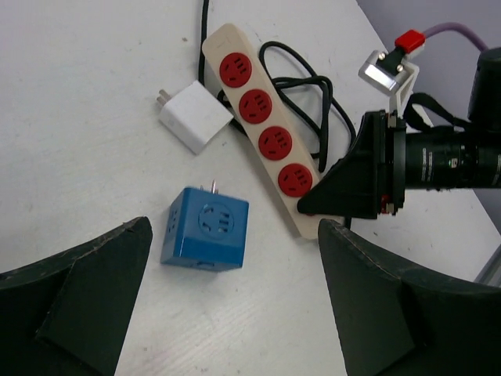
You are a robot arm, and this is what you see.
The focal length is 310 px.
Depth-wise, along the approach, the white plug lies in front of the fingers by 0.173 m.
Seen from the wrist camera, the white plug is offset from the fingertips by 0.047 m left.
